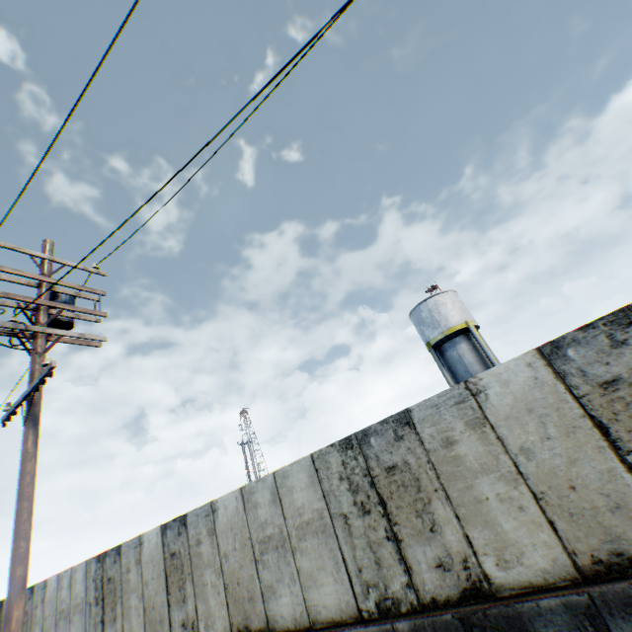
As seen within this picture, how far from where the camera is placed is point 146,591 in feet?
30.4

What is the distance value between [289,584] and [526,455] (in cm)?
549

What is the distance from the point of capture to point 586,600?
4156mm

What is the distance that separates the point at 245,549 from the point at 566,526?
6.60 meters

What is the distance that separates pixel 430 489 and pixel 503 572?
139cm

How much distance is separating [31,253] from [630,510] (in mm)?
11348

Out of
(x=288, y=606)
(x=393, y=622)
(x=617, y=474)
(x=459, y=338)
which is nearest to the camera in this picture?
(x=617, y=474)

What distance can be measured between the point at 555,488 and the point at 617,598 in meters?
1.28

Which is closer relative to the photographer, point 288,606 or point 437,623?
point 437,623

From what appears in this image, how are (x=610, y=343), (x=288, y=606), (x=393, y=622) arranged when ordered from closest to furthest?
(x=610, y=343)
(x=393, y=622)
(x=288, y=606)

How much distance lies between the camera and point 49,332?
20.6 ft

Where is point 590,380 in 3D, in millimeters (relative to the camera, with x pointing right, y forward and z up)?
(4024, 4641, -950)

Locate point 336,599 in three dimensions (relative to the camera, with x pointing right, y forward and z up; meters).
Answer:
(0.39, 6.06, -5.45)

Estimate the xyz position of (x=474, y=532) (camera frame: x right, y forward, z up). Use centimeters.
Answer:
(253, 504, -346)

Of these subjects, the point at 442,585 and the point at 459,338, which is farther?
the point at 459,338

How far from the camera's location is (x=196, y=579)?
8.25 m

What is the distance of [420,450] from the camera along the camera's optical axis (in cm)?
578

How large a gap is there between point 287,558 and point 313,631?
4.14 ft

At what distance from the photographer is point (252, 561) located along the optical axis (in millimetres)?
7363

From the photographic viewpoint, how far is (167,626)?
27.8ft

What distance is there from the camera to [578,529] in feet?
14.3

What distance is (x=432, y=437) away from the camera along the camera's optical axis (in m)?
5.71
